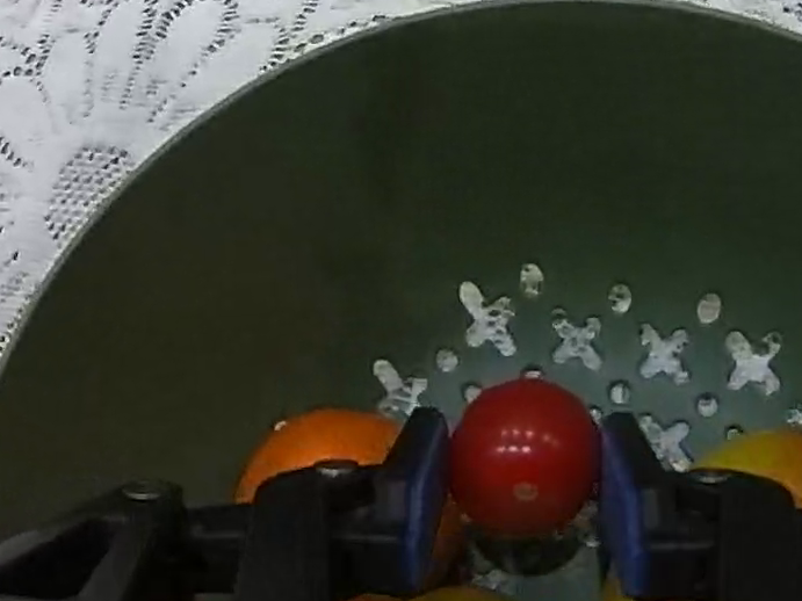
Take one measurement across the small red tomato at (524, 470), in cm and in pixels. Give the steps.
Real span ~ 2.7 cm
Edges: (524, 378), (524, 536)
Span in pixels = 536 - 378 = 158 px
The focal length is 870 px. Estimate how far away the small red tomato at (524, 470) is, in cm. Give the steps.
Distance = focal length * real span / span in pixels = 870 * 2.7 / 158 = 14.9 cm
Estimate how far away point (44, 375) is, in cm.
13.5
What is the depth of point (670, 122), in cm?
16.4
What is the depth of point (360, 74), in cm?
15.2
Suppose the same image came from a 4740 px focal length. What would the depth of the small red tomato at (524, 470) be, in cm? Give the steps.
Distance = focal length * real span / span in pixels = 4740 * 2.7 / 158 = 81.0 cm
